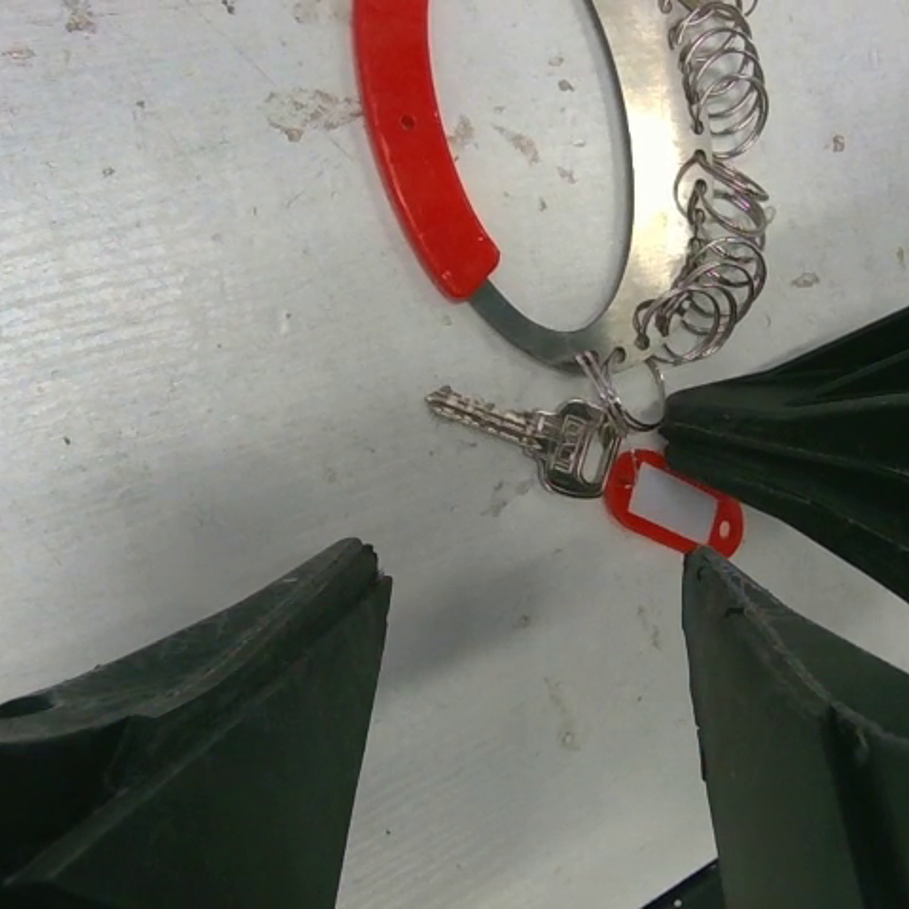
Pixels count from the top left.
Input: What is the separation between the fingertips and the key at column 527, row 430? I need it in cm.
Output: 6.5
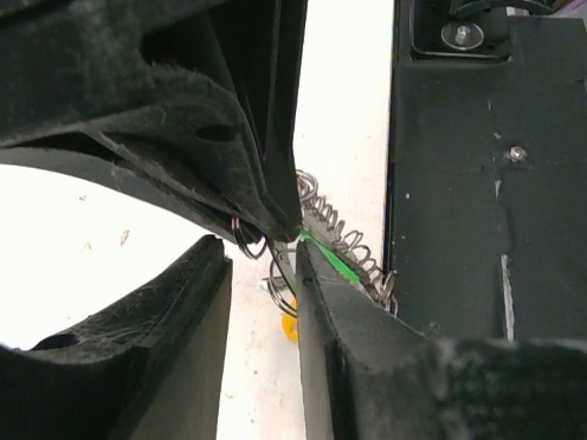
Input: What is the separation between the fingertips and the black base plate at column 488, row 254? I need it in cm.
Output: 18.9
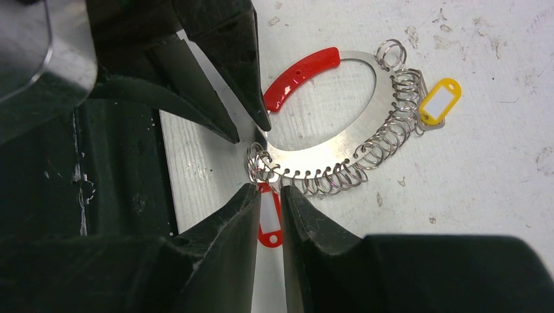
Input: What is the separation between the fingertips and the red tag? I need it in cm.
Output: 7.3
